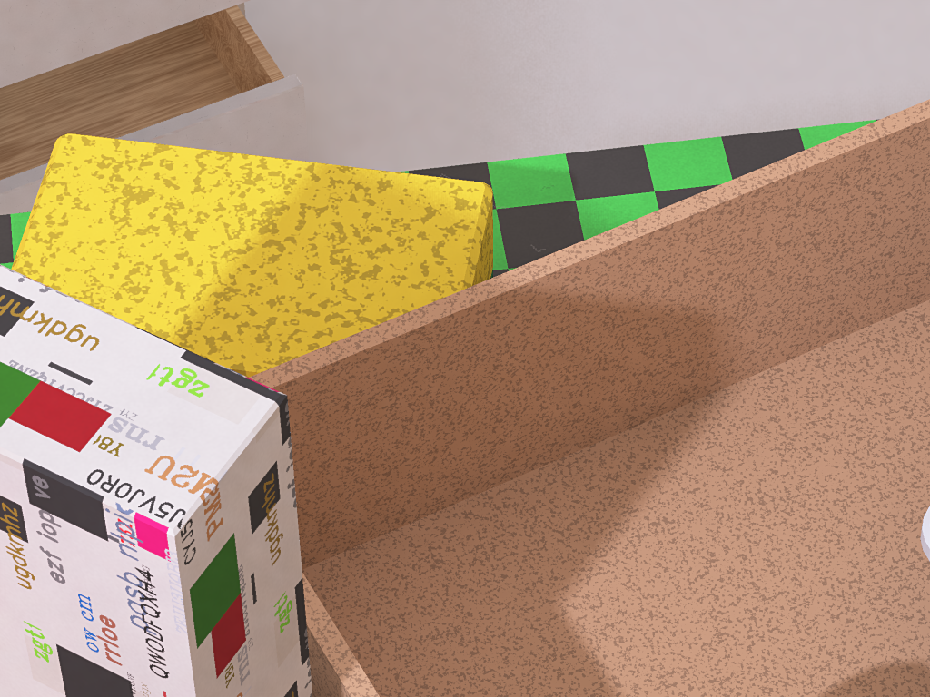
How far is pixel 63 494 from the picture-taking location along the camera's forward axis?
590mm

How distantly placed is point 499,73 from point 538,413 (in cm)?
130.4

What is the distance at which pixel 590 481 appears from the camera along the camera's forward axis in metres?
0.80

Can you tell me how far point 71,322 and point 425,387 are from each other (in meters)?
0.16

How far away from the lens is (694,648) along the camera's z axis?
77.1 centimetres

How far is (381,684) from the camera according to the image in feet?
2.51

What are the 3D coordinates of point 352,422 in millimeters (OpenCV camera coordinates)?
(-26, 17, 755)

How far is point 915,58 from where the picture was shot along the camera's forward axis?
82.07 inches

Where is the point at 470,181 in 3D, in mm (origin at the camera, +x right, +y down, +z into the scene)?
(2, -42, 822)

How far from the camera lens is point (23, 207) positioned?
1908 mm

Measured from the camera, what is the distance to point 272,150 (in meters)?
1.98

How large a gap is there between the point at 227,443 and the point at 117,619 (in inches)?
1.81

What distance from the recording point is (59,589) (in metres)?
0.62

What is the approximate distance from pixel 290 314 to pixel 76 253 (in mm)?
58

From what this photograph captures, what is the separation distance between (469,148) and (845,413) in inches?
48.54

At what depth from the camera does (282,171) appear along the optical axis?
0.82 m

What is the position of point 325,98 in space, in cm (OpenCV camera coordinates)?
(-8.9, -16.0, 206.7)

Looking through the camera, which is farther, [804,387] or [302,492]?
[804,387]

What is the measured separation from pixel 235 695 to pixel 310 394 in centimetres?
11.9
